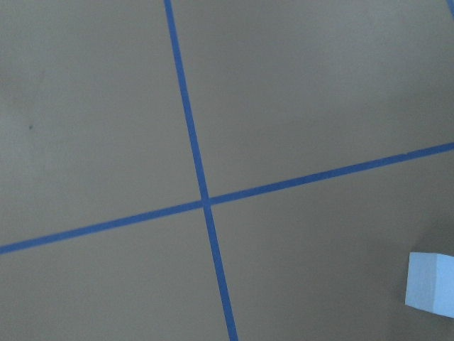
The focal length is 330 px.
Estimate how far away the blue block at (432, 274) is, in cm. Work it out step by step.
Actual size ≈ 6.1 cm
Edges: (429, 311), (434, 254)
Size in pixels = sqrt((434 - 429)^2 + (311 - 254)^2) = 57 px
Distance from the camera = focal length * actual size / size in pixels = 330 * 6.1 / 57 = 35.3 cm
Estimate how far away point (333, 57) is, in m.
0.46
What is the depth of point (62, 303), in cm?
40.9
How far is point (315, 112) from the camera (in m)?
0.45
